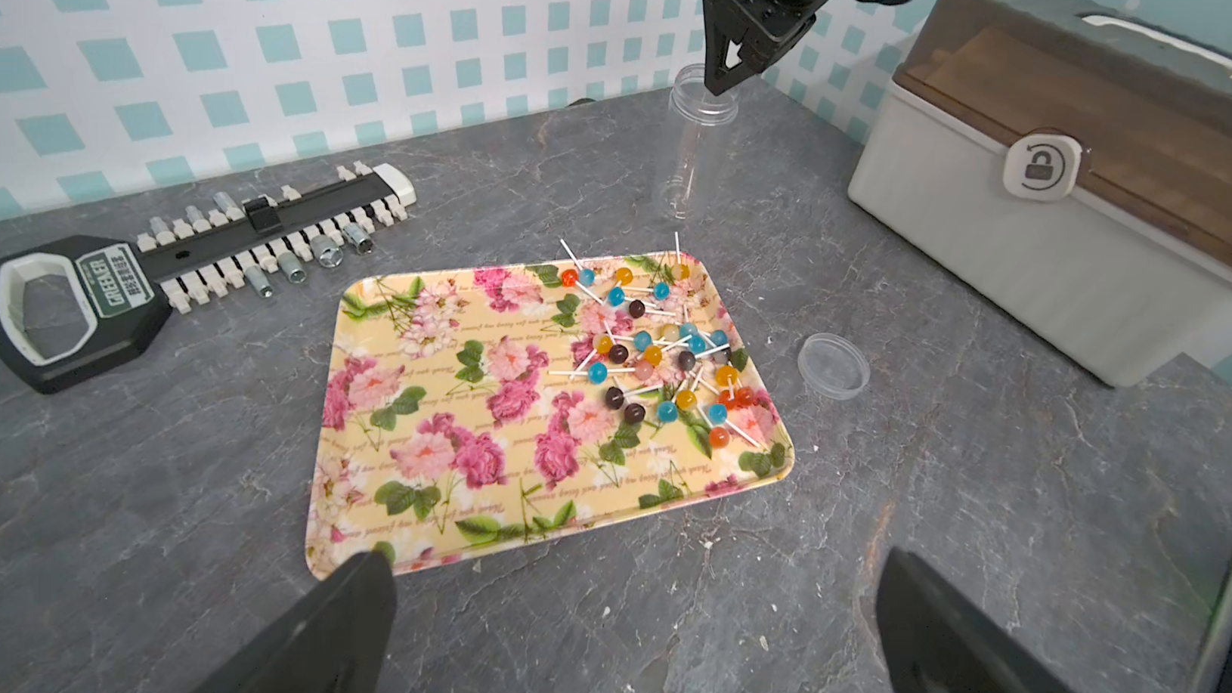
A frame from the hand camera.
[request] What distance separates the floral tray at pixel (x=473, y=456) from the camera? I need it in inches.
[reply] 12.7 in
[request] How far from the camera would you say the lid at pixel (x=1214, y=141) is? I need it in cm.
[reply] 35.4 cm
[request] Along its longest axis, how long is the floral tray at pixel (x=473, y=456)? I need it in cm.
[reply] 29.9 cm
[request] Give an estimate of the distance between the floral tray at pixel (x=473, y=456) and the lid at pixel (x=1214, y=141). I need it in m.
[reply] 0.546 m
